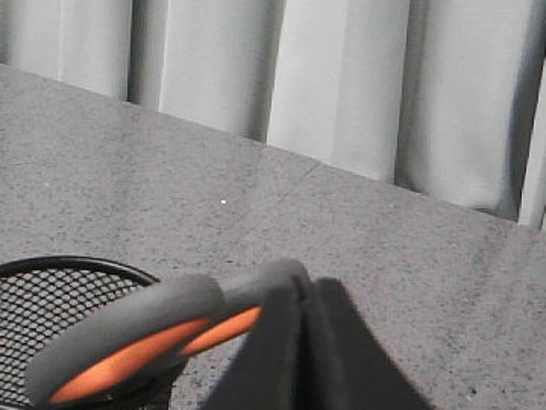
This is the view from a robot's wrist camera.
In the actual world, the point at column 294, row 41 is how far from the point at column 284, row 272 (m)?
0.528 m
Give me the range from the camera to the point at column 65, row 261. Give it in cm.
30.9 cm
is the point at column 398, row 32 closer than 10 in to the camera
no
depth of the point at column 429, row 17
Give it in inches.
25.8 in
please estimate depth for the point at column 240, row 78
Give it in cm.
72.8 cm
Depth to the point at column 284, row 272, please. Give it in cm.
18.7 cm
